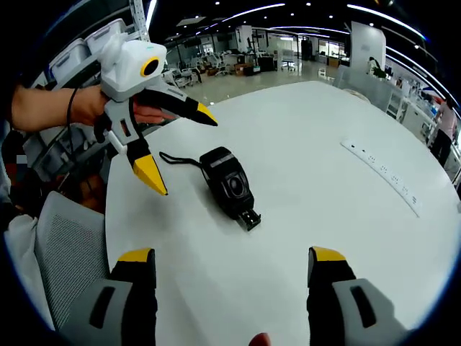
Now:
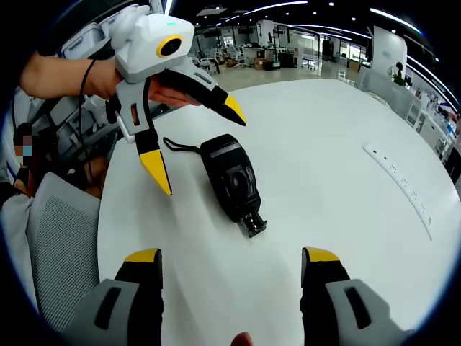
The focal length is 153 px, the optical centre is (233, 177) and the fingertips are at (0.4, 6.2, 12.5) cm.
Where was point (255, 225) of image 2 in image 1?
[252, 219]
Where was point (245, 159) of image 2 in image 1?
[239, 166]
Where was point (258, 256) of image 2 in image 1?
[256, 248]
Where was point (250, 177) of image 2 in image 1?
[244, 181]
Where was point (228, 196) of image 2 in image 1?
[228, 197]
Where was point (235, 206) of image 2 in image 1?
[232, 206]
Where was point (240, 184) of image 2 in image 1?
[237, 187]
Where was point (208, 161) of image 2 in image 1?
[209, 170]
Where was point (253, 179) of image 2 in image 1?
[246, 182]
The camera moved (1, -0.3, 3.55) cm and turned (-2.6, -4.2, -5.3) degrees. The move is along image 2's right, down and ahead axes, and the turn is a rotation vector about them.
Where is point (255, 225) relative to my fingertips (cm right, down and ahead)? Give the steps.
Same point in image 1: (252, 219)
Lens distortion: small
Corrected for the turn = (252, 219) rotated by (2.6, 4.2, 5.3) degrees = (260, 214)
Shift in y = 214 - 225 = -11 px
Pixels from centre = 214 - 177 = 37 px
Depth = (focal length × move down - pixels from centre × move ahead) / shift = (153 × (-0.3) - 37 × 3.55) / (-11) = (-45.9 - 131.35) / (-11) = -177.25 / (-11) = 16.1 cm
Right of the camera ≈ 2.5 cm
Down from the camera ≈ 5.2 cm
From the fingertips = (right, down, depth) - fingertips = (2.5, 5.2, 16.1) - (0.4, 6.2, 12.5) = (2.1, -1.0, 3.6) cm
Would closing now pinch that exact spot? no
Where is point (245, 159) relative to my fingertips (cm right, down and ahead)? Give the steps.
Same point in image 1: (239, 166)
Lens distortion: small
Corrected for the turn = (239, 166) rotated by (2.6, 4.2, 5.3) degrees = (252, 160)
Shift in x = 252 - 245 = 7 px, too small to triangulate
Depth ≈ 15.2 cm
Right of the camera = (x - centre x) × depth / focal length = (245 - 233) × 15.2 / 153 = 1.2 cm
Down from the camera = (y - centre y) × depth / focal length = (159 - 177) × 15.2 / 153 = -1.8 cm
From the fingertips = (right, down, depth) - fingertips = (1.2, -1.8, 15.2) - (0.4, 6.2, 12.5) = (0.8, -8.0, 2.7) cm
Would closing now pinch that exact spot? no
